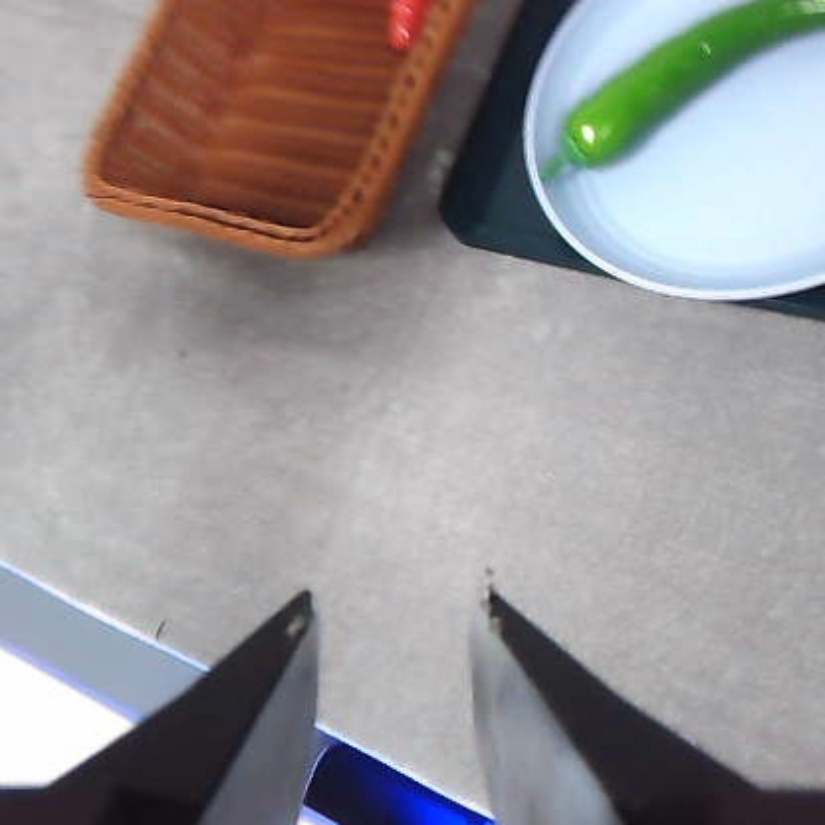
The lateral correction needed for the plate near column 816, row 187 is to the right.
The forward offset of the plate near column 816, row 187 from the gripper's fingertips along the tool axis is 11.9 in.
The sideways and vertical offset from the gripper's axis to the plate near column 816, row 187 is 7.2 in right and 1.3 in up.
